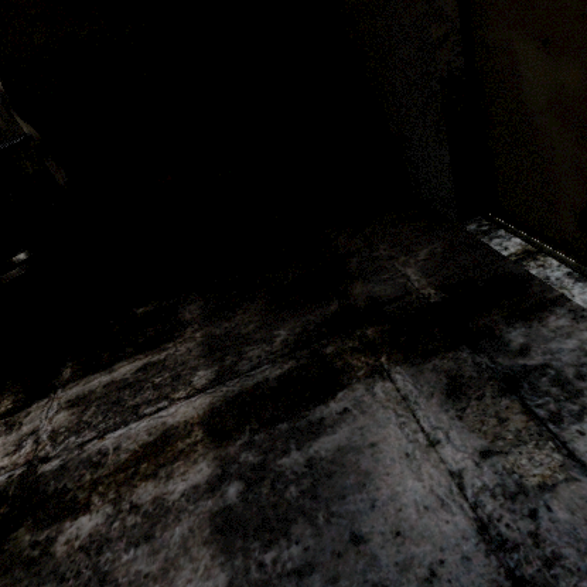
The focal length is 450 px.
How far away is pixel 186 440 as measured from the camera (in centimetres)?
318

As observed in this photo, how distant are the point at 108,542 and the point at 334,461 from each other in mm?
1408

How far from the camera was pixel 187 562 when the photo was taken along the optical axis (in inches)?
92.7

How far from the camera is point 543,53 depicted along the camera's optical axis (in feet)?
9.59

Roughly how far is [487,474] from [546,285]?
1714mm

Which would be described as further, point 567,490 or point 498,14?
point 498,14

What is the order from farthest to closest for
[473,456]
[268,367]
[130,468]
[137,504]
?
[268,367]
[130,468]
[137,504]
[473,456]

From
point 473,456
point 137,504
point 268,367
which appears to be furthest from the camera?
point 268,367

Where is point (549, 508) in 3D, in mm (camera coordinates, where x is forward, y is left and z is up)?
(1857, -1188, -1002)

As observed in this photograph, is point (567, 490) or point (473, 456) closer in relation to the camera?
point (567, 490)

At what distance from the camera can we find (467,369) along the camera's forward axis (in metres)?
2.77

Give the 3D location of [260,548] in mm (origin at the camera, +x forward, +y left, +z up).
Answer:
(2256, 165, -1336)

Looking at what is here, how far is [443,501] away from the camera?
2.09 meters

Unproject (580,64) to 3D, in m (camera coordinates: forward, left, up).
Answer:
(2.64, -1.71, 1.34)

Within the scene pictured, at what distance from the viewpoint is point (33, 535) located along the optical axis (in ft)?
9.66

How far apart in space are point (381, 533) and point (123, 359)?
10.3ft

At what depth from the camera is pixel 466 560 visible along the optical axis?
5.94 feet

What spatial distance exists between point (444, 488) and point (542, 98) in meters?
2.67

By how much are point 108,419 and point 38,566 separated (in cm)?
117

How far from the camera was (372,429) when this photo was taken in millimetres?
2644

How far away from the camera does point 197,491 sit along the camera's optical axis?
275 cm

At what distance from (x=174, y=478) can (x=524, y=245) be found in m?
3.27

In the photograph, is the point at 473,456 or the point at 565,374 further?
the point at 565,374
